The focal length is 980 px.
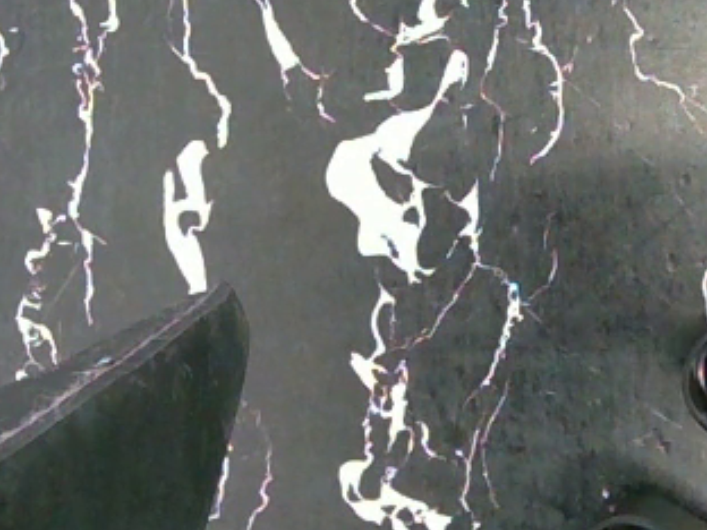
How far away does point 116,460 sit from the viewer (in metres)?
0.12

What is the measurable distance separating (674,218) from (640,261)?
0.01 metres

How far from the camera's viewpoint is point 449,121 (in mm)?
244

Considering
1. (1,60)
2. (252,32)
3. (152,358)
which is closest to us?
(152,358)

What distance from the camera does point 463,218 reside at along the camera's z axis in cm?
24.5

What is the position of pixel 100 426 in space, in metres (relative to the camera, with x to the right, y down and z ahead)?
(-0.026, 0.017, 0.111)

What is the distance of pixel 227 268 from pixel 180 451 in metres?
0.14

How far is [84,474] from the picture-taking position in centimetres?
10.9

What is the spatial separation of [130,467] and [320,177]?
146 mm

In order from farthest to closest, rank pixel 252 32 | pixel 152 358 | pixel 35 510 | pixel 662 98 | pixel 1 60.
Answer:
pixel 1 60, pixel 252 32, pixel 662 98, pixel 152 358, pixel 35 510

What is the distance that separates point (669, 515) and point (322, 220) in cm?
11.3

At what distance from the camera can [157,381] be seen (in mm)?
125

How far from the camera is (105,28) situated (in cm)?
27.3

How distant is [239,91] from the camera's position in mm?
262

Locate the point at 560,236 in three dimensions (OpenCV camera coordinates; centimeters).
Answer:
(5.1, -0.7, 23.7)

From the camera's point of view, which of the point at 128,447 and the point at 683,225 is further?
the point at 683,225

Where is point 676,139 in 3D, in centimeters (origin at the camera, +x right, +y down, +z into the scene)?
(7.8, -3.0, 22.6)

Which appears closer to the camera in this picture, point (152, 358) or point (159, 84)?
point (152, 358)

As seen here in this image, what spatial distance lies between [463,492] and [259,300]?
7.2cm

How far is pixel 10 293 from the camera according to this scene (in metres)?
0.29

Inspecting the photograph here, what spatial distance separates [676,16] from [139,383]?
0.529 feet

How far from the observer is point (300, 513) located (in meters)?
0.27

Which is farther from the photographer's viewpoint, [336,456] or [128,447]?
[336,456]
